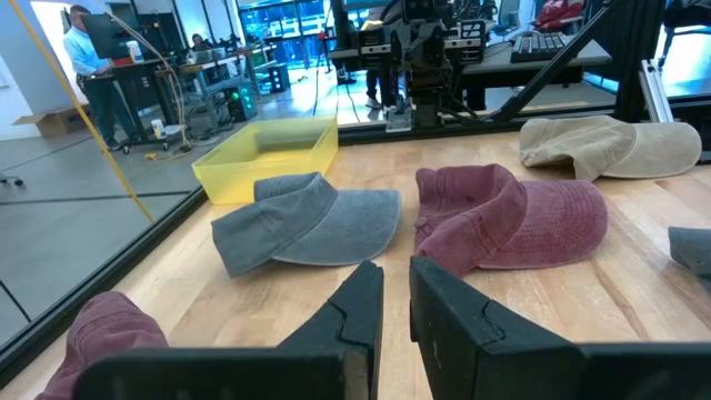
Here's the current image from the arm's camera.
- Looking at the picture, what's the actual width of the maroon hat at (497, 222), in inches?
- 3.7 in.
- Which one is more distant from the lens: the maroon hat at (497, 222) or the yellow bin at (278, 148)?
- The yellow bin.
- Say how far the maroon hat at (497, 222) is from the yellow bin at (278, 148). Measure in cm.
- 53.6 cm.
